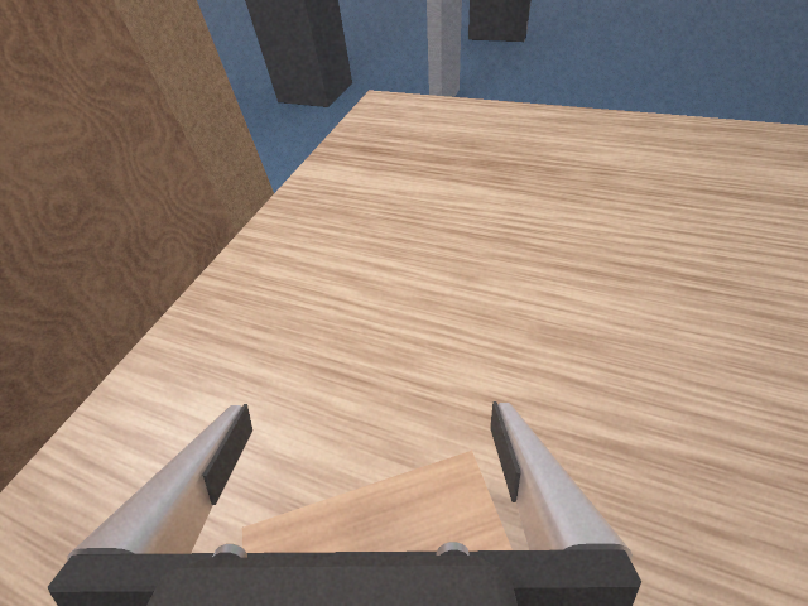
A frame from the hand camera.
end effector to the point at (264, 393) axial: 7.7 cm
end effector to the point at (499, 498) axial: 2.7 cm
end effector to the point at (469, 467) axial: 1.7 cm
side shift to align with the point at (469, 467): right by 3.3 cm
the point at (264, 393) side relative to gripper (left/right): left
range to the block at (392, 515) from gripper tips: 4.7 cm
